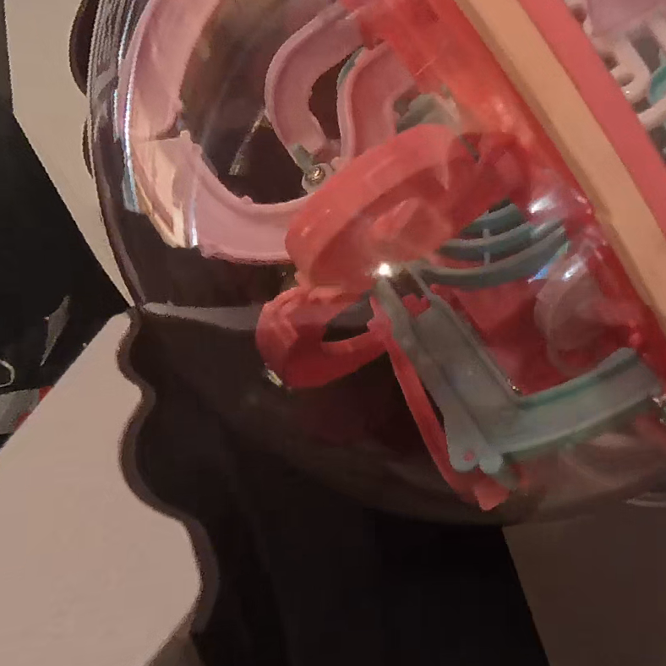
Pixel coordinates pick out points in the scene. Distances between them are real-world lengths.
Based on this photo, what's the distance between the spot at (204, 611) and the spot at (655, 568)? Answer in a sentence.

The actual distance between the spot at (204, 611) and the spot at (655, 568) is close to 167mm.

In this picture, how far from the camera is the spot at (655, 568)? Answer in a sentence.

The distance between the lens and the spot at (655, 568) is 189mm.

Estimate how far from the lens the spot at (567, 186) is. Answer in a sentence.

The camera is separated from the spot at (567, 186) by 80mm.

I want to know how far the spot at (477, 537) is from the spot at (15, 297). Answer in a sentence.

The spot at (477, 537) and the spot at (15, 297) are 314mm apart.

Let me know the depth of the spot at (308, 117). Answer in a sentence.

The spot at (308, 117) has a depth from the camera of 100mm.

